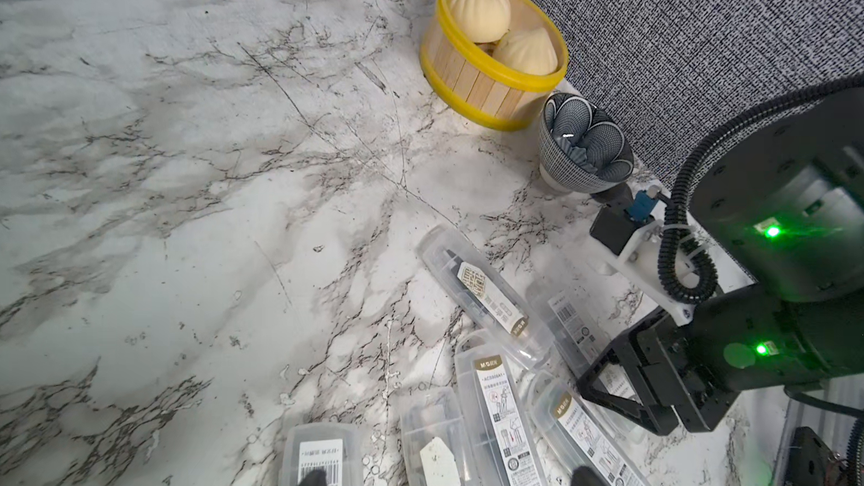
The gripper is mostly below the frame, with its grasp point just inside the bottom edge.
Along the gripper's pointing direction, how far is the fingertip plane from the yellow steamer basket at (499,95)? Roughly 366 millimeters ahead of the tips.
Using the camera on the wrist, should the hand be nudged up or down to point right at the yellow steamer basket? Needs to go up.
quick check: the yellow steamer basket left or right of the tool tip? Right.
